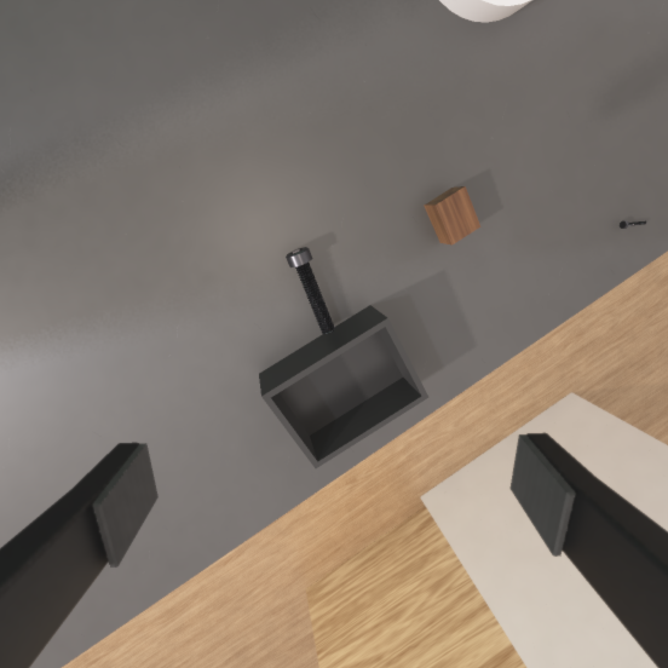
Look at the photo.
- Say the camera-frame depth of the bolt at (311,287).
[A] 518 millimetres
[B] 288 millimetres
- [B]
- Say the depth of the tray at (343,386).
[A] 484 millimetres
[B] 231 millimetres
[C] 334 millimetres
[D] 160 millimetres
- [C]
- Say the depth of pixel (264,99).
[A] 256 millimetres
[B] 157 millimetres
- [A]
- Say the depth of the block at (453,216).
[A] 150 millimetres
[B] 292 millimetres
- [B]
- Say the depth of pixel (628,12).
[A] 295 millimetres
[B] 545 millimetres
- [A]
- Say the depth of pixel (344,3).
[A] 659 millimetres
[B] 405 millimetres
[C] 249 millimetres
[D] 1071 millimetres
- [C]
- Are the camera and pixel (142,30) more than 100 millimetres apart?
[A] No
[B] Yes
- [B]
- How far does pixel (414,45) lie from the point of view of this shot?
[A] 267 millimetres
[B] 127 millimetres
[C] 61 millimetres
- [A]
